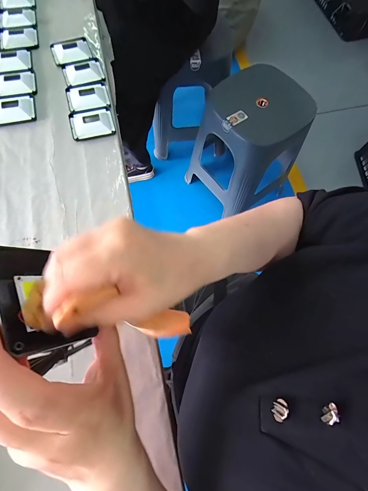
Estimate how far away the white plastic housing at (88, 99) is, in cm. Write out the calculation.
Endpoints: (67, 101), (107, 94)
Physical span ≈ 8.0 cm
Span in the image = √((107 − 67)² + (101 − 94)²) = 41 px
Focal length ≈ 240 px
Depth = focal length × physical span ÷ span in the image = 240 × 8.0 ÷ 41 = 46.8 cm
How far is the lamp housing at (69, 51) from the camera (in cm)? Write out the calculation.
Endpoints: (52, 56), (89, 47)
Physical span ≈ 7.9 cm
Span in the image = √((89 − 52)² + (56 − 47)²) = 38 px
Depth = focal length × physical span ÷ span in the image = 240 × 7.9 ÷ 38 = 49.9 cm
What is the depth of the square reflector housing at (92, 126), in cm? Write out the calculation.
Endpoints: (70, 129), (113, 120)
Physical span ≈ 8.1 cm
Span in the image = √((113 − 70)² + (129 − 120)²) = 44 px
Depth = focal length × physical span ÷ span in the image = 240 × 8.1 ÷ 44 = 44.2 cm
